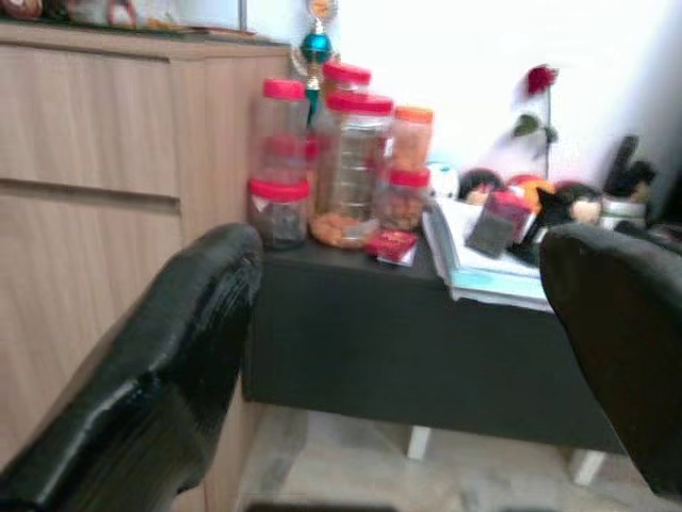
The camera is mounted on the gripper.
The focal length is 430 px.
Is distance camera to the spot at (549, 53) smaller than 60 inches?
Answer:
Yes
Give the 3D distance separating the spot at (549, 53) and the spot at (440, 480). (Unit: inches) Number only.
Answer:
37.1
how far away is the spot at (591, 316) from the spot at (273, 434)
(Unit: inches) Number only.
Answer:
40.9
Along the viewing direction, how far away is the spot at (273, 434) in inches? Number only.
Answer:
39.7
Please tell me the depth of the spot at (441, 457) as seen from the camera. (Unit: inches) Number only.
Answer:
39.6
